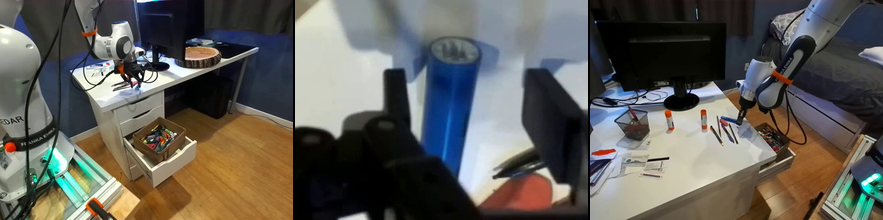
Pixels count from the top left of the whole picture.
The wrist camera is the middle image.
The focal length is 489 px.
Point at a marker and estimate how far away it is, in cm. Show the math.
Pixel: (448, 106)
Opposite edges: (424, 100), (471, 109)
Apparent size = √((471 - 424)² + (109 - 100)²) = 48 px
True size ≈ 1.7 cm
Depth = focal length · true size / apparent size = 489 · 1.7 / 48 = 17.3 cm
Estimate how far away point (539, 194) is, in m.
0.207
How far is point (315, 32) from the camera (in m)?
0.177
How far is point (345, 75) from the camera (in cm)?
18.6
